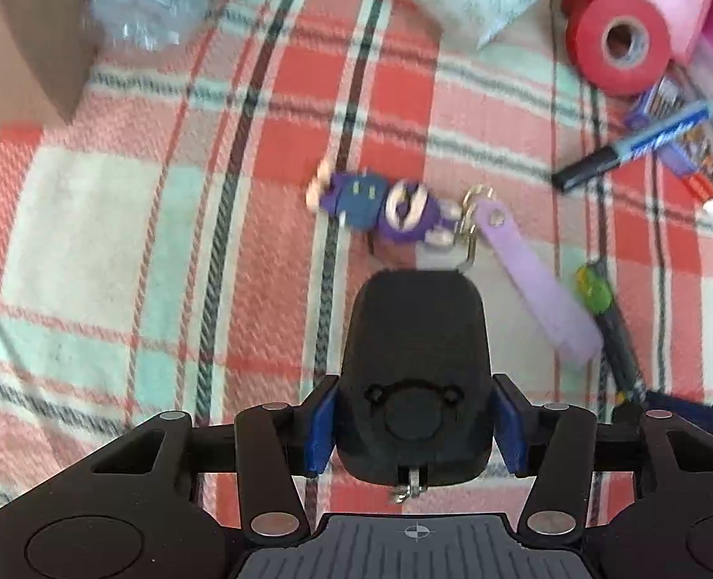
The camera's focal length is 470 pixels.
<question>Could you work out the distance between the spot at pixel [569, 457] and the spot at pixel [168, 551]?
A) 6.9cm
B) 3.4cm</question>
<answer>A</answer>
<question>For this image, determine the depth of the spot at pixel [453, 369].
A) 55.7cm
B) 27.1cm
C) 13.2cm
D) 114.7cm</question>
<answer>C</answer>
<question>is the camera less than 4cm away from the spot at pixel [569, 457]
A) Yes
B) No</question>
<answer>B</answer>
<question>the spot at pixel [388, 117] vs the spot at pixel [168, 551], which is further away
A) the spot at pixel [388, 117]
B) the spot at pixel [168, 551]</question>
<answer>A</answer>
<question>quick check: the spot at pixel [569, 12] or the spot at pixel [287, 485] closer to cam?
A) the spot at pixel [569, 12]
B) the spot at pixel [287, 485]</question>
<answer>B</answer>
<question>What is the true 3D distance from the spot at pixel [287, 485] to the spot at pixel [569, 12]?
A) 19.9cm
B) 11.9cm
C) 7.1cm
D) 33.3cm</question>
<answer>D</answer>
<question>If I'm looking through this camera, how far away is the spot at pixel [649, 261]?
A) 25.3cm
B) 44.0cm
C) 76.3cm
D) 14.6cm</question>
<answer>A</answer>
